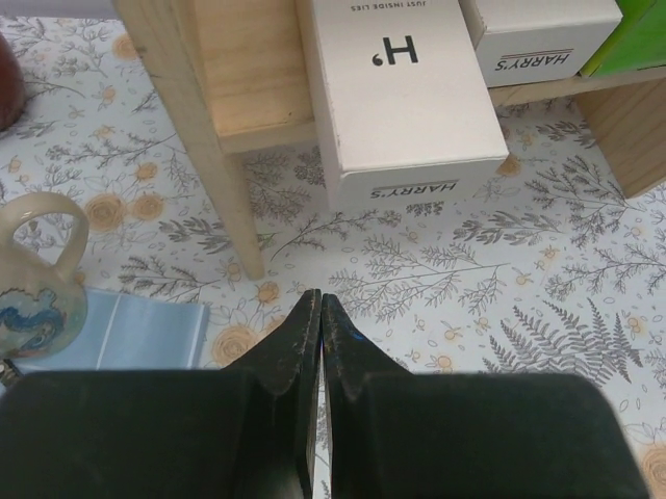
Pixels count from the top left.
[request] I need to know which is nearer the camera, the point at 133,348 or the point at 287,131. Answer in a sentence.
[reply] Of the two, the point at 133,348 and the point at 287,131, the one nearest the camera is the point at 287,131.
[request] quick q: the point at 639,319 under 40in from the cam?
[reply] Yep.
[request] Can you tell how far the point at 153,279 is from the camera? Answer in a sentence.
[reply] The point at 153,279 sits 14.4in from the camera.
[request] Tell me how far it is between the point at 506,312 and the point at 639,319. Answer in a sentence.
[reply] Going straight from the point at 506,312 to the point at 639,319 covers 4.9in.
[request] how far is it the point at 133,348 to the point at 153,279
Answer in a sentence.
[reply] As the crow flies, the point at 133,348 to the point at 153,279 is 2.5in.
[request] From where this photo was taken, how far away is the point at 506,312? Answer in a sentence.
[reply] Measured from the camera, the point at 506,312 is 14.5in away.
